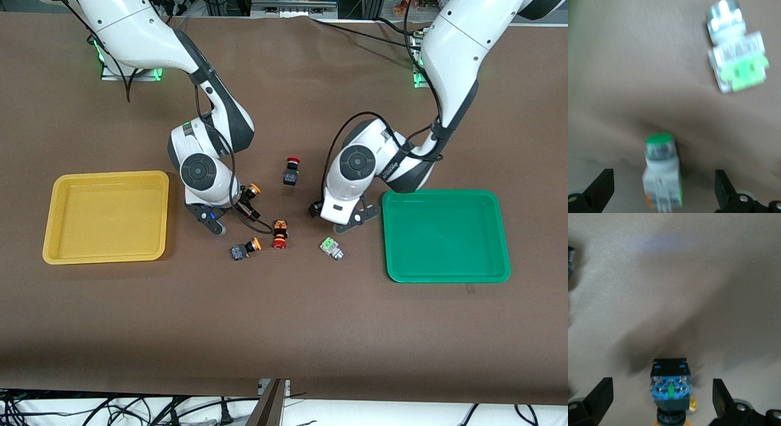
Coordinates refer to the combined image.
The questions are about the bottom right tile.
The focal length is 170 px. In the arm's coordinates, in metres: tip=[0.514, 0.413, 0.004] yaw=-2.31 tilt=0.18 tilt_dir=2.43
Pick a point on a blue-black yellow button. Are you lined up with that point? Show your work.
Blue-black yellow button: at (670, 384)
Where the gripper would land: (664, 382)
Error right in the image ≈ 0.007 m
Error up in the image ≈ 0.009 m
Image right, in the arm's axes = (cos(yaw), sin(yaw)) = (cos(-2.31), sin(-2.31)) = (-0.674, -0.739)
Image up, in the arm's axes = (-sin(yaw), cos(yaw)) = (0.739, -0.674)
Move = error right * image right + error up * image up = 0.007 * (-0.674, -0.739) + 0.009 * (0.739, -0.674) = (0.002, -0.011) m
Target = tip + move = (0.514, 0.413) + (0.002, -0.011) = (0.516, 0.402) m
Length of the move = sqrt(0.002^2 + (-0.011)^2) = 0.011 m
Lined up (within 0.02 m)? 0.011 < 0.02, so yes
